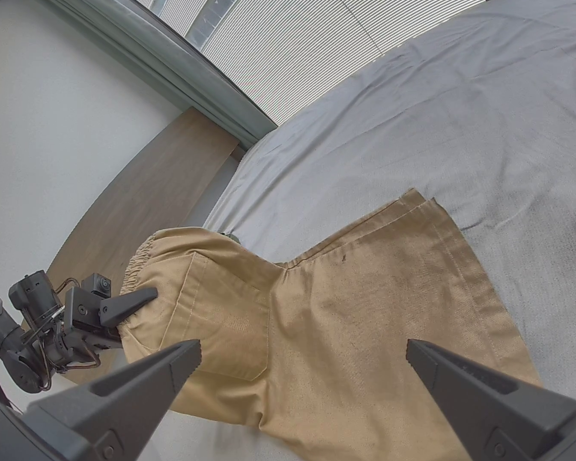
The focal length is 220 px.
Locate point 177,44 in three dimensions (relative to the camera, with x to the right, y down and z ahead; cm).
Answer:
(-62.8, -102.0, 93.2)

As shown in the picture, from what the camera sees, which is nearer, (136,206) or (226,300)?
(226,300)

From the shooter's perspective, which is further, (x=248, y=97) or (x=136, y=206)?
(x=248, y=97)

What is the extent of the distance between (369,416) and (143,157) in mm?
1266

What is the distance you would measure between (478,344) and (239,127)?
1.438 meters

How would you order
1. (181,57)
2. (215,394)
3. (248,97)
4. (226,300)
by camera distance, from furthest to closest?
(248,97) > (181,57) > (226,300) > (215,394)

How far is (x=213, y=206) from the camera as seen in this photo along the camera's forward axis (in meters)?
1.181

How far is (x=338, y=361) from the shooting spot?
21.5cm

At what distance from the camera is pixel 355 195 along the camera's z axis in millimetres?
350

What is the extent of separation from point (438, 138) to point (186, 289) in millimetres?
392

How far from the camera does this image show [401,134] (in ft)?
1.140

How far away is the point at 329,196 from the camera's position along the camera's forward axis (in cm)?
40.6

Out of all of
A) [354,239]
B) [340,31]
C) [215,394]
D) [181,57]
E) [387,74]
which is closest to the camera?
[215,394]

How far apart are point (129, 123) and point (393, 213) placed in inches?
54.70

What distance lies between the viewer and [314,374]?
0.734 ft

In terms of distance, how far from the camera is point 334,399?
7.46 inches

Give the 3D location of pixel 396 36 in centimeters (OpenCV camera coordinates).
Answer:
(49.0, -90.7, 75.4)

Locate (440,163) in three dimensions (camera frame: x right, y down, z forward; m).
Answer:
(0.202, -0.090, 0.250)

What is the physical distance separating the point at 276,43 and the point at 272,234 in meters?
1.059

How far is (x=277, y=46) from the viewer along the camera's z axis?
0.940 m

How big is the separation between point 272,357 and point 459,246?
25.8cm

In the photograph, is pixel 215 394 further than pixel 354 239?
No

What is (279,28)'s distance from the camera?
864 mm
